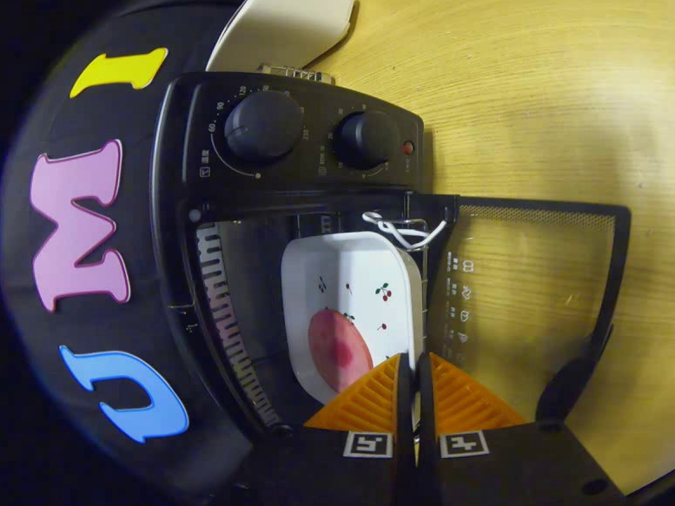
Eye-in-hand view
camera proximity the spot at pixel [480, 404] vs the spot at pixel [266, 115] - the spot at pixel [480, 404]
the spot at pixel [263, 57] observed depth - 0.286 meters
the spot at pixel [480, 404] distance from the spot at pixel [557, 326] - 0.126 meters
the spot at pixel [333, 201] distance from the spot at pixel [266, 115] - 0.070 meters
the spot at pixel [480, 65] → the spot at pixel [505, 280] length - 0.200 meters
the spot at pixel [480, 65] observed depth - 0.155 meters
